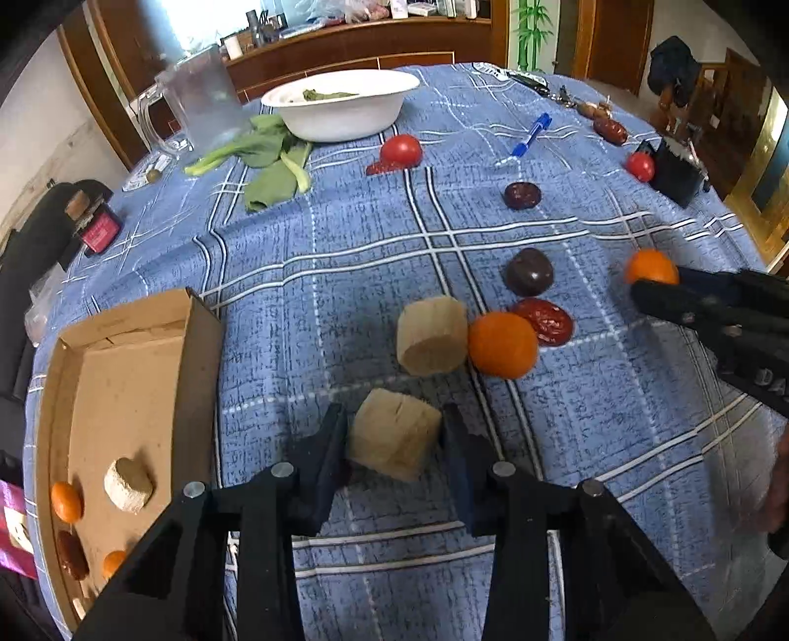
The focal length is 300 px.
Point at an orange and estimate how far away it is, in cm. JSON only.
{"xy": [502, 341], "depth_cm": 11.6}
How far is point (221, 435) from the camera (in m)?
0.134
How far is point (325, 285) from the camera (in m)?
0.167
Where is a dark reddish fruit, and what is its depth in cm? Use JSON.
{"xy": [552, 323], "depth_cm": 12.7}
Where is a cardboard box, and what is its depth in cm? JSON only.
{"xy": [146, 390], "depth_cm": 14.9}
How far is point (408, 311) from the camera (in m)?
0.129
